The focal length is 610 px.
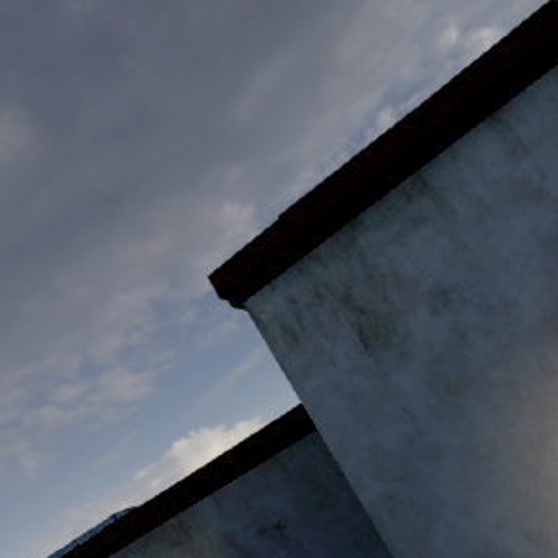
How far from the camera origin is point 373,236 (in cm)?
369

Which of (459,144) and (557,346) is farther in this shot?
(459,144)

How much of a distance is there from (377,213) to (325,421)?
4.09 feet

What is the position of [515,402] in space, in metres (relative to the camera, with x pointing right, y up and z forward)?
(1.23, -0.68, 3.29)

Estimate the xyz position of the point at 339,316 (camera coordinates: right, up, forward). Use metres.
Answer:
(0.35, -0.25, 3.70)

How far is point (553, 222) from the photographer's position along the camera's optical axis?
3.36 metres

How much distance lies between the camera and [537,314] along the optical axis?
10.9ft

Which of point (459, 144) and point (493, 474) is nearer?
point (493, 474)

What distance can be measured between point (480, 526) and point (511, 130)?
82.5 inches

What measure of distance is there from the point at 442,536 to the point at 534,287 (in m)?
1.42

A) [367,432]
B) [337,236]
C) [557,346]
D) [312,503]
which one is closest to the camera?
[557,346]

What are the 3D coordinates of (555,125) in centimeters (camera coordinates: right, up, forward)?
(137, 72, 343)

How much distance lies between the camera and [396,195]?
3.68 meters

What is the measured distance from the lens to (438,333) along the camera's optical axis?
11.4 feet

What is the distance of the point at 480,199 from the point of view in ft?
11.5

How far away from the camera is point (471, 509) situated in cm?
328

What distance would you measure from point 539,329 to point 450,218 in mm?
757

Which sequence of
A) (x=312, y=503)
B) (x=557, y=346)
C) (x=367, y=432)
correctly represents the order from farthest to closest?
(x=312, y=503) → (x=367, y=432) → (x=557, y=346)

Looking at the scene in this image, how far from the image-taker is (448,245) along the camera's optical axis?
3532 mm

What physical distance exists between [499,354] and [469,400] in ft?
0.94

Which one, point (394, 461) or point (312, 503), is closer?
point (394, 461)

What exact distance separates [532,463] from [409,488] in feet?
2.11

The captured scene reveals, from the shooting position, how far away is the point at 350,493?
16.7ft
